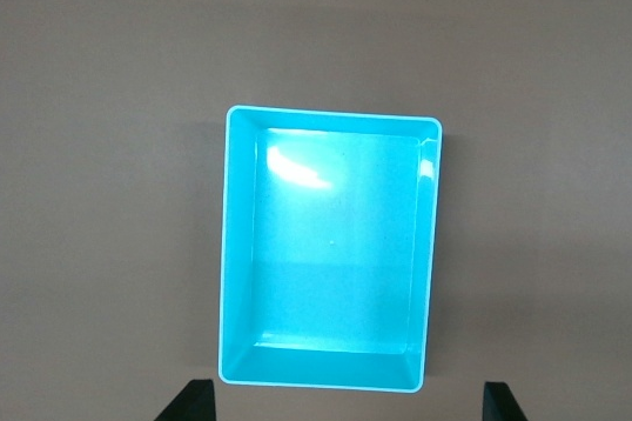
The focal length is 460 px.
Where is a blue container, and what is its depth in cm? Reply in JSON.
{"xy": [330, 221], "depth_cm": 62.0}
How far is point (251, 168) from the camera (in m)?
0.599
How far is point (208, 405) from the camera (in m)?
0.147
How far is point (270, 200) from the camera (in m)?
0.615
